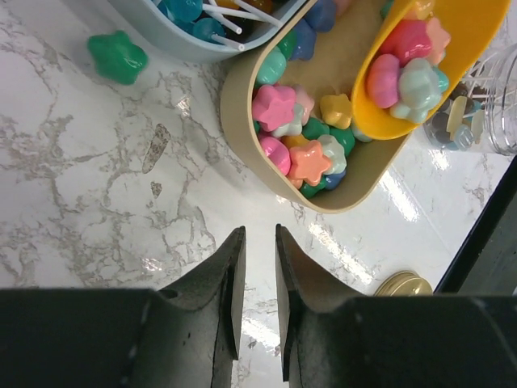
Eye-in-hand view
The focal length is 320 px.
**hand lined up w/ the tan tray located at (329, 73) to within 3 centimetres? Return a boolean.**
false

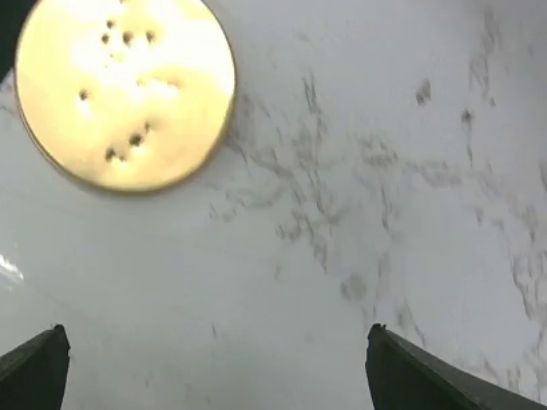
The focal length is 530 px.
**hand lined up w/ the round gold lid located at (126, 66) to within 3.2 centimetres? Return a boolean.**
false

